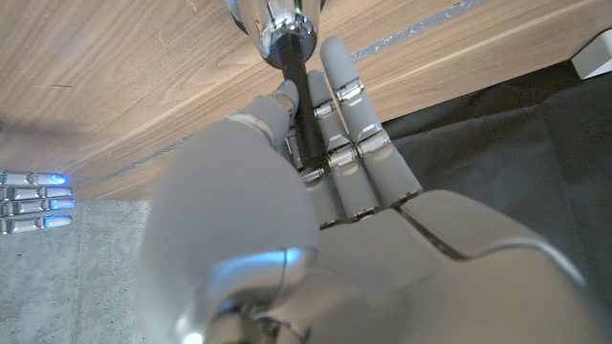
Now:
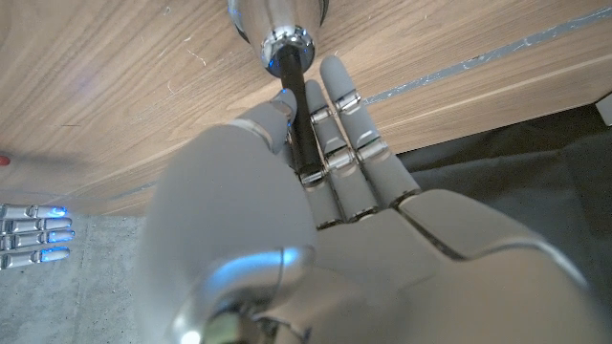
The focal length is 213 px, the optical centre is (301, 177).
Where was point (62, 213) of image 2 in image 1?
[62, 181]
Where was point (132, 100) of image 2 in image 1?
[124, 54]
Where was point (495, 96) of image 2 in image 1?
[477, 50]
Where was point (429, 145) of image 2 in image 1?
[417, 110]
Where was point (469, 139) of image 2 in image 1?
[455, 102]
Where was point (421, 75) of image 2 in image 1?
[405, 24]
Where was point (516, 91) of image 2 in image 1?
[497, 44]
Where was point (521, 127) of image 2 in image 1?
[503, 87]
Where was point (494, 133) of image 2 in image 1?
[478, 94]
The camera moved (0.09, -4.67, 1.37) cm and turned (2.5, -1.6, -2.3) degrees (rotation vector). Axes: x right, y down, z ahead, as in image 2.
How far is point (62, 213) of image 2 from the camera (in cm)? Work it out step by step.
In image 1: (62, 181)
Lens distortion: small
Without the rotation = (62, 181) rotated by (-2.5, 1.6, 2.3) degrees = (75, 181)
Parallax in y = 181 - 213 = -32 px
Pixels from centre = 181 - 177 = 4 px
Depth = (focal length · move down - pixels from centre · move ahead) / parallax = (213 · (-4.67) - 4 · 1.37) / (-32) = (-994.71 - 5.48) / (-32) = -1000.19 / (-32) = 31.3 cm
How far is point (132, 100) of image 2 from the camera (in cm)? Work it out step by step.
In image 1: (124, 54)
Lens distortion: small, but non-square pixels can throw off triangulation
Depth by eye ≈ 24.5 cm
